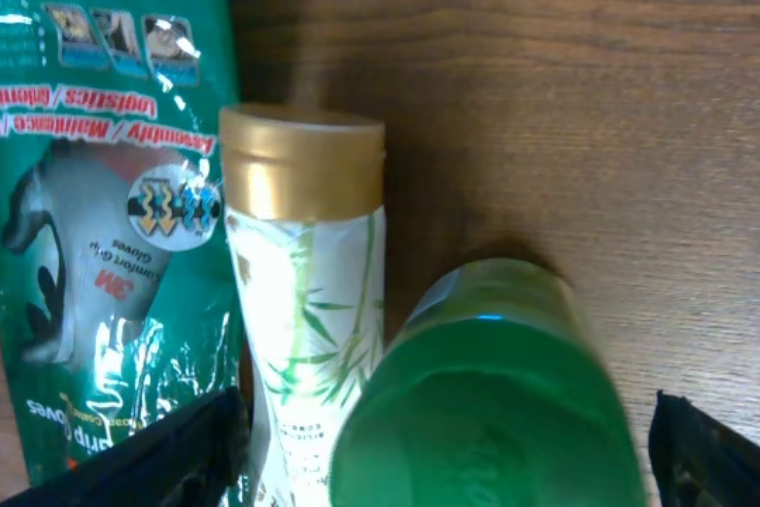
(1) How big is the gap between the gripper tips and the packet at (117, 310)? A rough figure will do.
Solution: 0.14 m
(2) how far is the green bottle off the gripper centerline, left or right? A rough figure will do.
Solution: right: 0.01 m
(3) Depth of the green bottle from the viewer? A rough figure will do.
Solution: 0.08 m
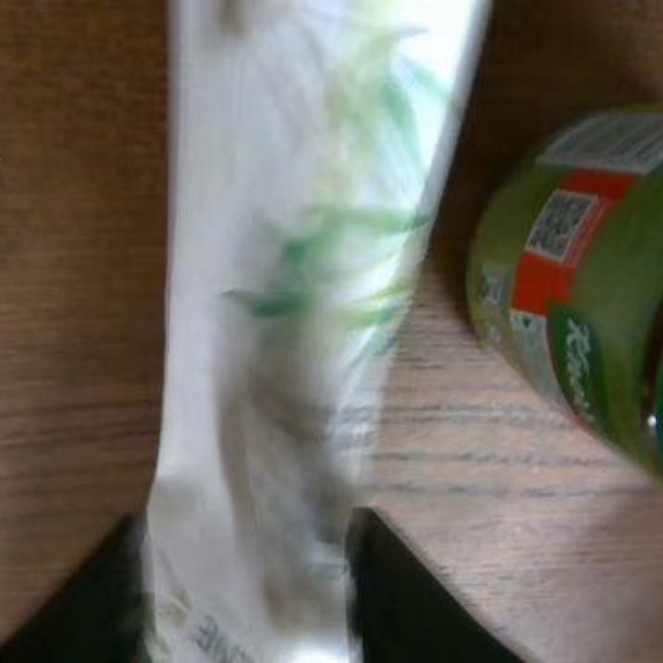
(4) How big is the gap between the gripper tips and the green-lidded jar? A rough figure will do.
Solution: 0.07 m
(5) Depth of the white packet from the viewer? A rough figure will do.
Solution: 0.11 m
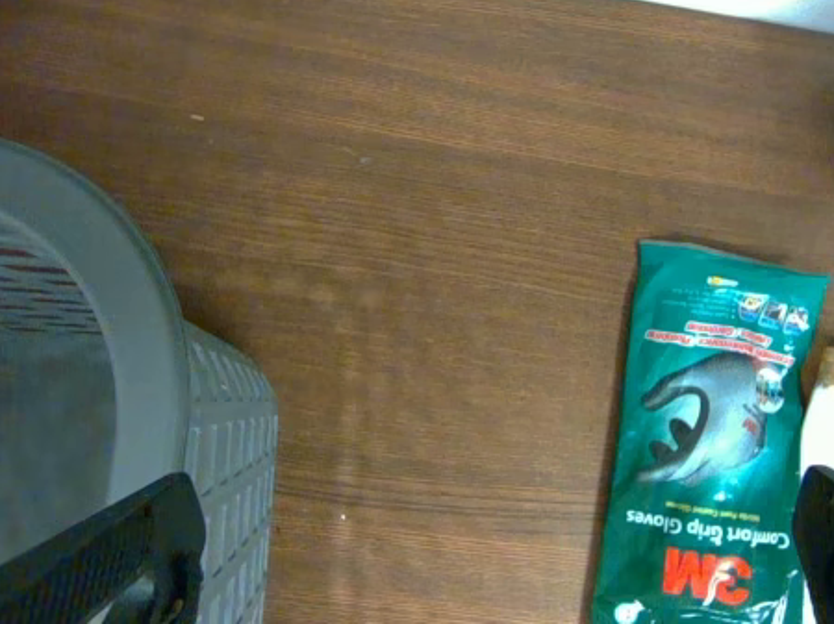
(6) How big is the gap between the gripper tips and the packet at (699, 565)? A rough figure will do.
Solution: 0.37 m
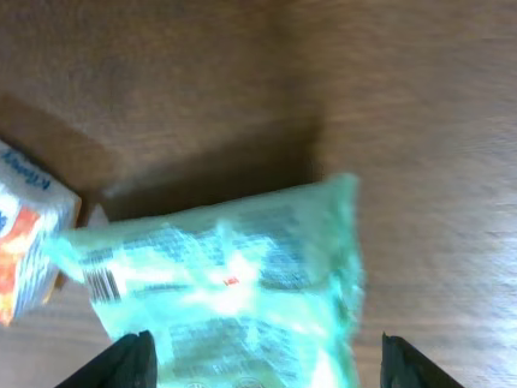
(7) How big is the gap between the gripper tips and the packet at (3, 204)? A rough figure will do.
Solution: 0.12 m
